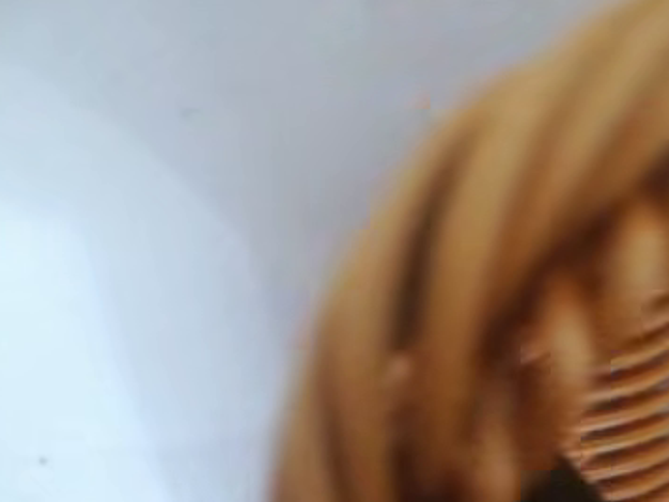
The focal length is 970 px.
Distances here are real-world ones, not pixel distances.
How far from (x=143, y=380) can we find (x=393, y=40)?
6.3cm

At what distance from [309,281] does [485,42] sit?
4.5 centimetres

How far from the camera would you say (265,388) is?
0.16 m

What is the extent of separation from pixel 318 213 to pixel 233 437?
0.129 ft

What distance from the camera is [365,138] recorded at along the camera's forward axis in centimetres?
14.7

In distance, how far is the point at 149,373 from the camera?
151 mm

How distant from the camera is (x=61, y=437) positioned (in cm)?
15.1

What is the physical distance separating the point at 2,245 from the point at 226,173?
0.103ft

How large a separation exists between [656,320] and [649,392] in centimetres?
1.3

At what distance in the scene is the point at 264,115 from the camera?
142 millimetres

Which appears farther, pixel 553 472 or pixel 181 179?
pixel 181 179

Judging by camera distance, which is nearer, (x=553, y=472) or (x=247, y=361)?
(x=553, y=472)

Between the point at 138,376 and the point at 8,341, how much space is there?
0.74 inches

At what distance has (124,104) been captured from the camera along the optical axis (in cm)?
13.7

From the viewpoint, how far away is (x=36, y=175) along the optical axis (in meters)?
0.14

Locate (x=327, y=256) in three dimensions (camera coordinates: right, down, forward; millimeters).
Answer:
(-1, 1, 152)

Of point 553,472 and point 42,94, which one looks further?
point 42,94

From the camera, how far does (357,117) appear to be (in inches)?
5.73

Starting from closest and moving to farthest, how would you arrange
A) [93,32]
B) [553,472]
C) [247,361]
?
[553,472], [93,32], [247,361]

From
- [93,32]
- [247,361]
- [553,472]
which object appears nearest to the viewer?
[553,472]

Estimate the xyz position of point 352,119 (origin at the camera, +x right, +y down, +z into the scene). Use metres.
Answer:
(0.003, -0.019, 0.145)

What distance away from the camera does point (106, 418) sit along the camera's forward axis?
0.15 meters

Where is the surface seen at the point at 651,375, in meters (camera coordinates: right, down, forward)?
(0.056, 0.022, 0.166)
